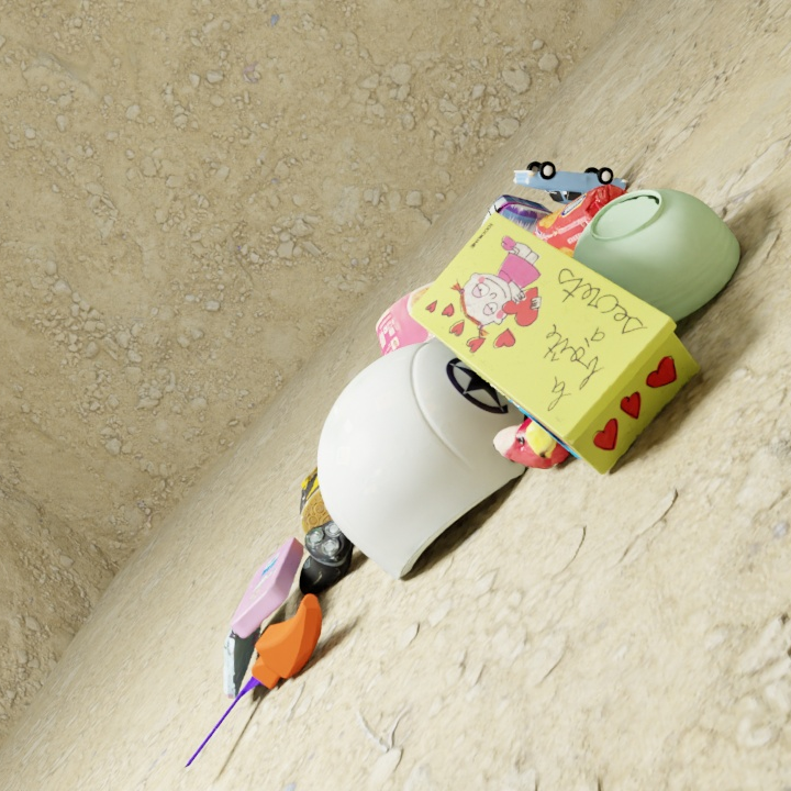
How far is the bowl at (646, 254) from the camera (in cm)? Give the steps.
Edge pixels: (602, 207), (726, 284)
Real size ≈ 12.8 cm
Size in the image = √((726 − 602)² + (284 − 207)²) = 146 px
Focal length ≈ 1010 px
Distance = focal length × real size / size in the image = 1010 × 12.8 / 146 = 88.5 cm
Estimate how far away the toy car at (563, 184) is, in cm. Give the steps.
Edge pixels: (513, 176), (626, 189)
Real size ≈ 15.3 cm
Size in the image = √((626 − 513)² + (189 − 176)²) = 114 px
Distance = focal length × real size / size in the image = 1010 × 15.3 / 114 = 135.6 cm
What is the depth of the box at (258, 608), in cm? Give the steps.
Edge pixels: (300, 542), (223, 688)
Real size ≈ 19.7 cm
Size in the image = √((300 − 223)² + (688 − 542)²) = 165 px
Distance = focal length × real size / size in the image = 1010 × 19.7 / 165 = 120.6 cm
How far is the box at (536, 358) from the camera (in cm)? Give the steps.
Edge pixels: (461, 249), (657, 415)
Real size ≈ 20.8 cm
Size in the image = √((657 − 461)² + (415 − 249)²) = 257 px
Distance = focal length × real size / size in the image = 1010 × 20.8 / 257 = 81.7 cm
